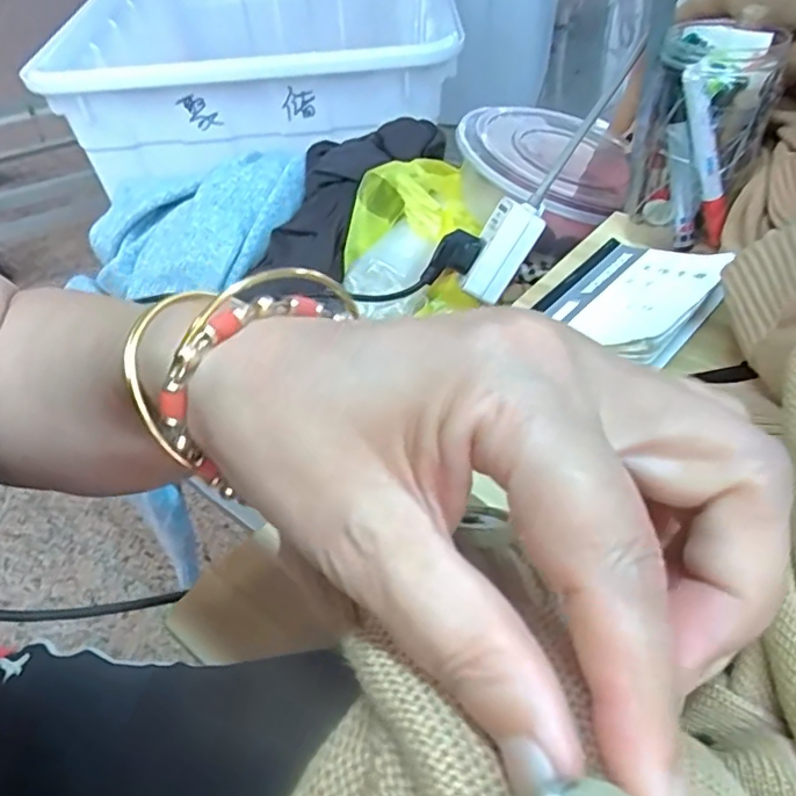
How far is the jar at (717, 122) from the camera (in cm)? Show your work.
Edge pixels: (742, 24), (675, 249)
Physical size: about 17.7 cm
Size in the image = sqrt((742 - 675)^2 + (249 - 24)^2) = 235 px
Focal length: about 660 px
Distance from the camera = focal length * physical size / size in the image = 660 * 17.7 / 235 = 49.7 cm
